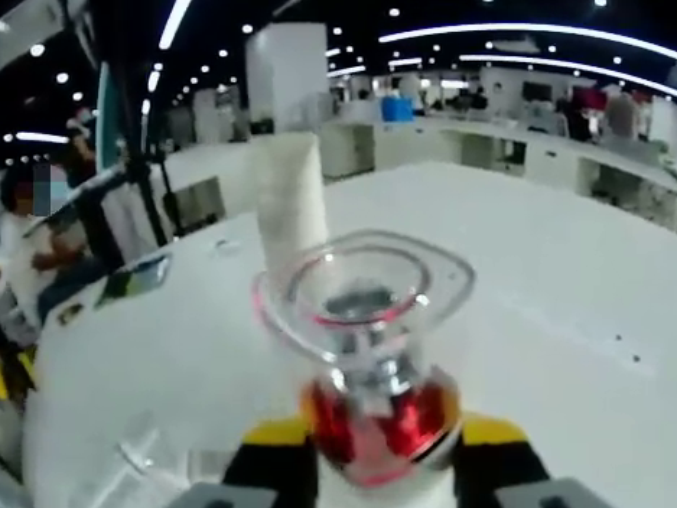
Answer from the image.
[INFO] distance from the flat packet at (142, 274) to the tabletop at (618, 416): 64.6 cm
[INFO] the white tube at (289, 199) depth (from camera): 13.6 cm
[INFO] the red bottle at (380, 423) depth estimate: 6.8 cm
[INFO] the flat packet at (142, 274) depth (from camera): 44.3 cm
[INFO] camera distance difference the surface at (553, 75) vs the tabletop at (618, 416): 344.3 cm
